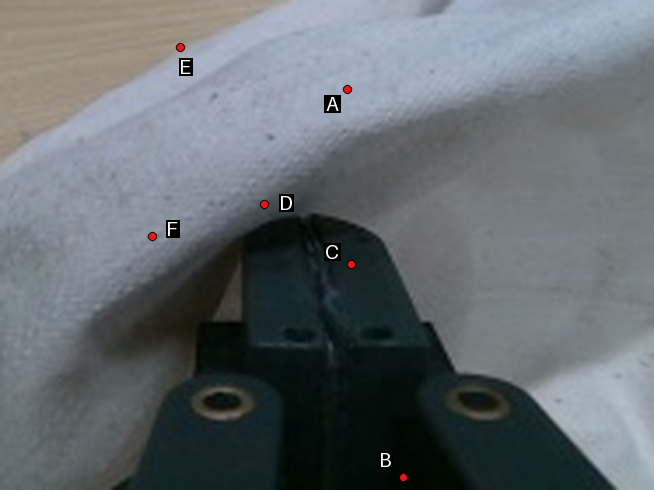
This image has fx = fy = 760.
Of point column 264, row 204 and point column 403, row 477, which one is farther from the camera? point column 264, row 204
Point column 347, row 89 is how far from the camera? 109 mm
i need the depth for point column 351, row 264 101 mm
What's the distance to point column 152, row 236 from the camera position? 101 mm
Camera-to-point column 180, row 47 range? 230 mm
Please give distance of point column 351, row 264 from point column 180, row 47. 152 mm
